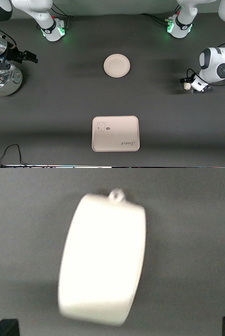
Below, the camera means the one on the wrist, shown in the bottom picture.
Tell me the width of the bun seen at (x=103, y=259) in the real world.
[a] 3.6 centimetres
[b] 7.4 centimetres
-> a
How far from the camera would you say the bun seen at (x=103, y=259) is?
[a] 9.9 centimetres
[b] 15.4 centimetres
[c] 6.4 centimetres
-> b
If you measured the bun seen at (x=103, y=259) with a tape, what would you get along its longest side?
[a] 6.5 centimetres
[b] 3.3 centimetres
[c] 12.9 centimetres
-> a
